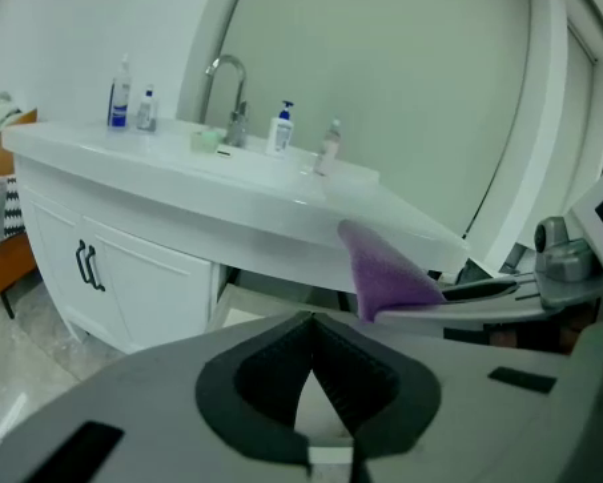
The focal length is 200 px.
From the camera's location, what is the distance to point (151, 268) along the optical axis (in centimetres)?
31.2

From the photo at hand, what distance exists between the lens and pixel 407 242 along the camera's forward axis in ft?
0.762

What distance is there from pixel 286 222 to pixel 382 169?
764mm

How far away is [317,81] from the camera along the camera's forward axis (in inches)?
25.46

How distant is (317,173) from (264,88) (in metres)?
0.457

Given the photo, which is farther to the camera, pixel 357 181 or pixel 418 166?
pixel 418 166

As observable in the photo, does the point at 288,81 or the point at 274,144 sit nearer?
the point at 274,144

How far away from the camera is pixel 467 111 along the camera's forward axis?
0.656 metres

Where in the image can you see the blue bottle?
(121, 96)

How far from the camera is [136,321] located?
0.394 metres

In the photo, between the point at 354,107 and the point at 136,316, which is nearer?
the point at 136,316

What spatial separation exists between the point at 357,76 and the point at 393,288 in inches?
34.16

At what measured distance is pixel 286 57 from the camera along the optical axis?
0.600m

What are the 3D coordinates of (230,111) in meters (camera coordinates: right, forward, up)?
(-0.298, 0.700, 0.530)

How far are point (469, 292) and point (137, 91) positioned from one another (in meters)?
1.015

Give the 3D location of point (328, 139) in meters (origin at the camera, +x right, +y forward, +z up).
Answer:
(0.078, 0.538, 0.300)

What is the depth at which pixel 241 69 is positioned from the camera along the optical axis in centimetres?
42.7

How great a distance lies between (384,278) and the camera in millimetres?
133
